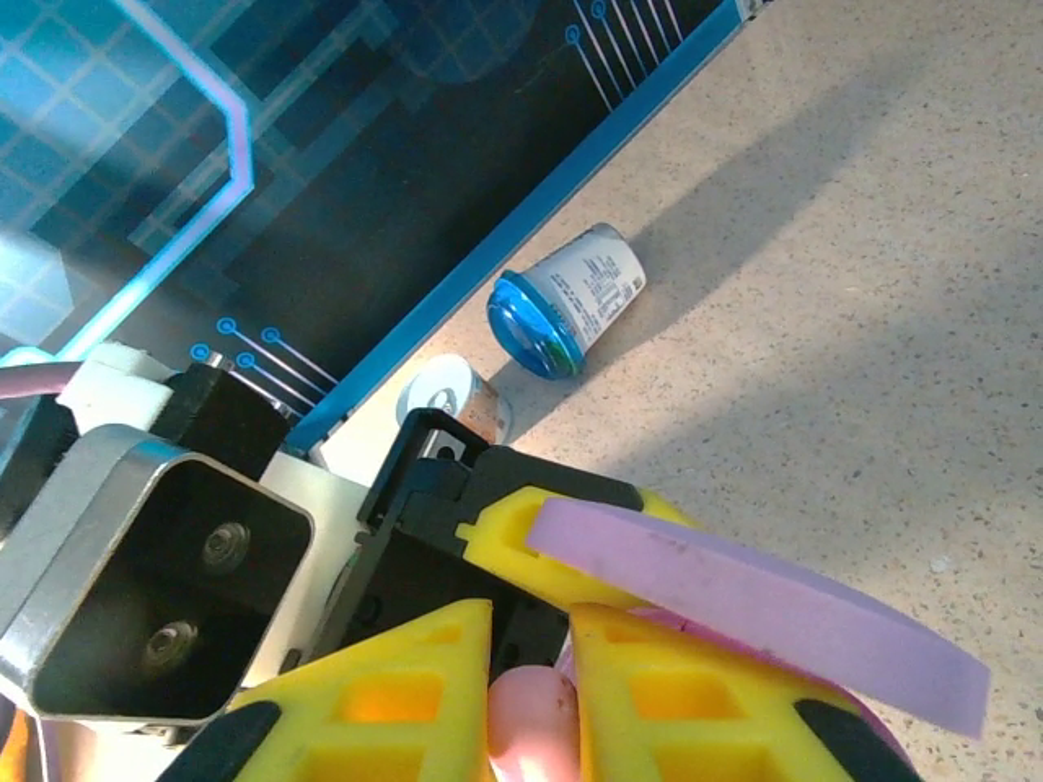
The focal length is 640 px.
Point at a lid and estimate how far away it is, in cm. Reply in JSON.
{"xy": [530, 329], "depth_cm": 48.7}
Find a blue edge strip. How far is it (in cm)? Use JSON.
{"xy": [483, 253], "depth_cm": 69.5}
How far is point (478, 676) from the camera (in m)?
0.069
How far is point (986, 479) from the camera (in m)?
0.335
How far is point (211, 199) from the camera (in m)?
0.552
